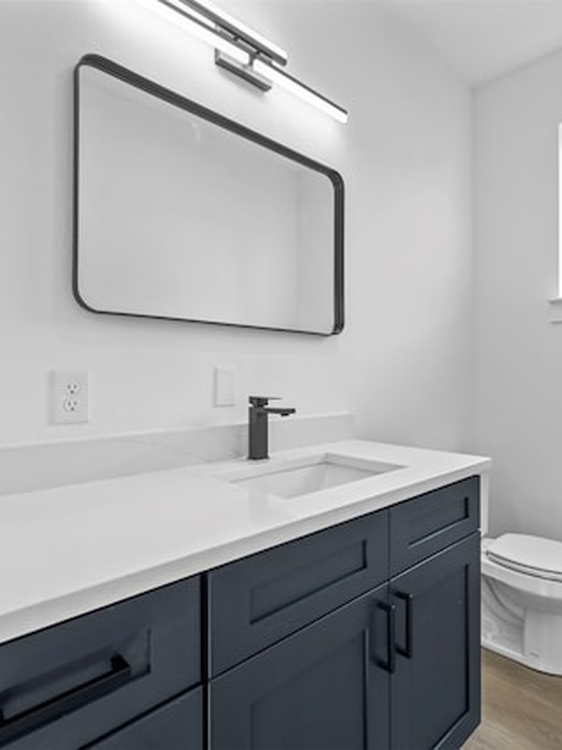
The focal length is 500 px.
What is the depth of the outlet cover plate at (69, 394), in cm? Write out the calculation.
Endpoints: (69, 370), (69, 424)
True size ≈ 11.9 cm
Size in pixels = 424 - 370 = 54 px
Depth = focal length * true size / size in pixels = 500 * 11.9 / 54 = 110.2 cm
